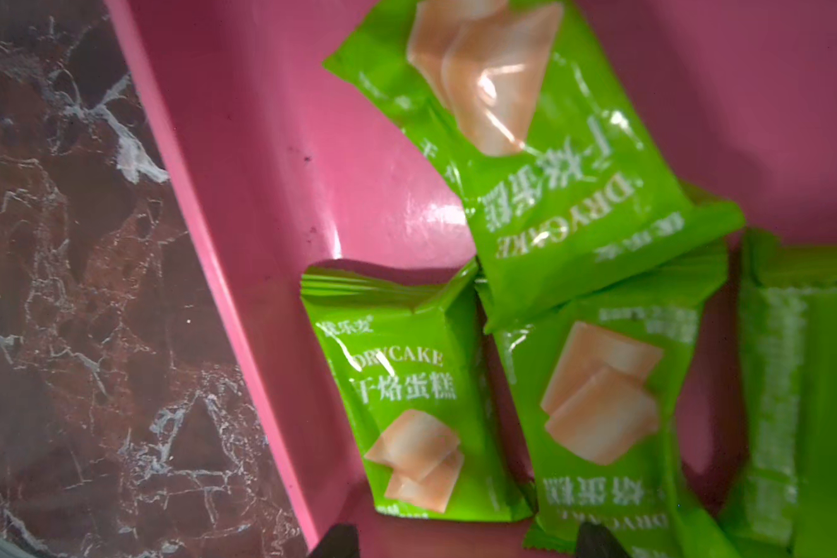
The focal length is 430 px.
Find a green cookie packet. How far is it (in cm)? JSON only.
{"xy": [397, 336], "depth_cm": 10.9}
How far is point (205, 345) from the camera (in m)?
0.219
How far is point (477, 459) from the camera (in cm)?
11.7
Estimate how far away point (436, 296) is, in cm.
10.6
